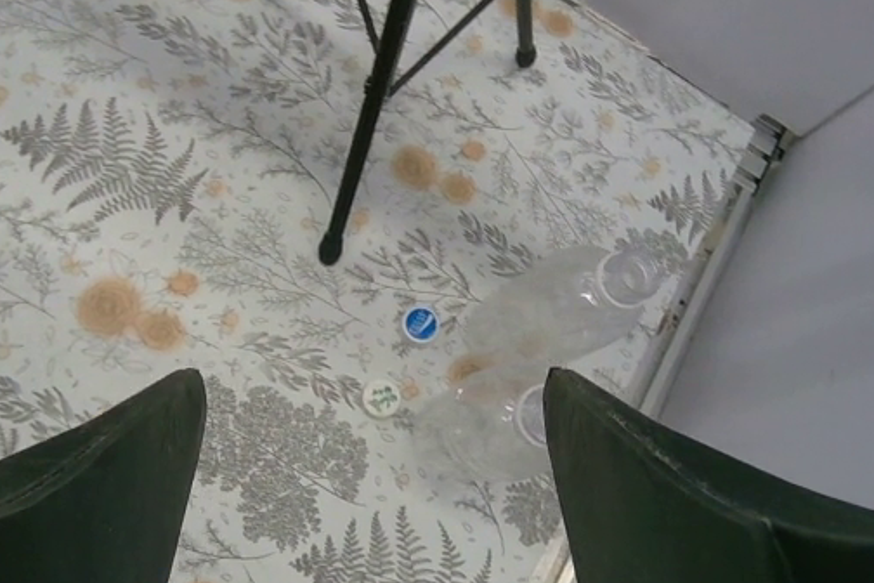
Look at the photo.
If the tripod leg seen at column 382, row 77 were in the middle of the frame, which direction, left or right, would the camera turn to put the bottle seen at column 581, row 297 there instead? right
If the camera were centred on the tripod leg seen at column 382, row 77 and should pan to centre the bottle seen at column 581, row 297, which pan direction would be an error, left or right? left
